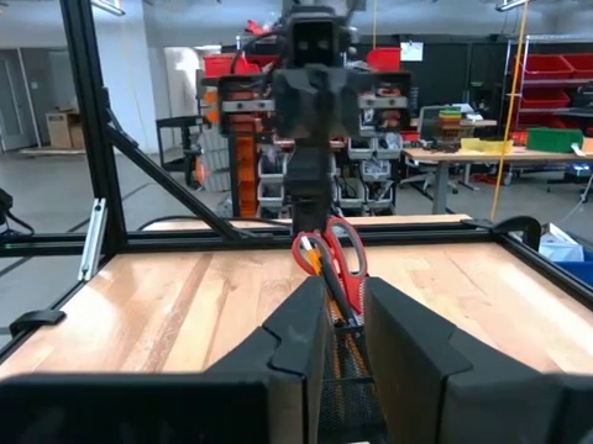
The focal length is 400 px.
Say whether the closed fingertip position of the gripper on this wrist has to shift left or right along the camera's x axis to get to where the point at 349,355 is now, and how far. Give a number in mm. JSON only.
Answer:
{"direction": "right", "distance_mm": 39}

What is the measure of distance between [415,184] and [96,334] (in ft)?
12.188

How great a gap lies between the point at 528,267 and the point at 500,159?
65.77 inches

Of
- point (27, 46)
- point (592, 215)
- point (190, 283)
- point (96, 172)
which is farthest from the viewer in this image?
point (27, 46)

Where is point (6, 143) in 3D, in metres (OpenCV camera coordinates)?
(-3.730, -1.009, 5.168)

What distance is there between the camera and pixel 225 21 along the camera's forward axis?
4.800 meters

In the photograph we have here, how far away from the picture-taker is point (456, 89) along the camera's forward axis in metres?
3.951

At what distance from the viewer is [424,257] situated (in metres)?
0.700

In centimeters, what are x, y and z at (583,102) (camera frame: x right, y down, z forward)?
(270.4, -112.3, 369.0)

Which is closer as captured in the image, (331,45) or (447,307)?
(331,45)

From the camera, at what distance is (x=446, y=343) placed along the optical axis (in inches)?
2.65

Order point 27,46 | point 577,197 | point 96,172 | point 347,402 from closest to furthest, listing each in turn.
point 347,402, point 96,172, point 577,197, point 27,46

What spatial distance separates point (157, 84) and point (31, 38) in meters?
1.624

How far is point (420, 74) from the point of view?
12.775 feet

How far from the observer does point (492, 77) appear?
3.994m

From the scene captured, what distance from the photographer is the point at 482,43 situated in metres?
3.968

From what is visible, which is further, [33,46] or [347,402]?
[33,46]

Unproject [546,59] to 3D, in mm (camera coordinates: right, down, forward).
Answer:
(2421, -1573, 3802)

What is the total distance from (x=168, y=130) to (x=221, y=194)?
2.083m

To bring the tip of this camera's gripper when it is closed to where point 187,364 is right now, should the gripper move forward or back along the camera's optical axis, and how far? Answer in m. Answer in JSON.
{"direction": "forward", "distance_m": 0.328}

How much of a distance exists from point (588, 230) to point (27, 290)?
12.646 ft

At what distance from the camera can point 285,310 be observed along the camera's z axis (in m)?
0.082

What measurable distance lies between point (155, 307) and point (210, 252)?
0.201 meters

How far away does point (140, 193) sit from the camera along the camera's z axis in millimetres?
4045

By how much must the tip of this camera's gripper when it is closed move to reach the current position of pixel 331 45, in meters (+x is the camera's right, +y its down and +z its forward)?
(0.021, -0.187, 0.271)

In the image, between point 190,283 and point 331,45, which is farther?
point 190,283

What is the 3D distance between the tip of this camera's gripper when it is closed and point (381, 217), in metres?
0.831
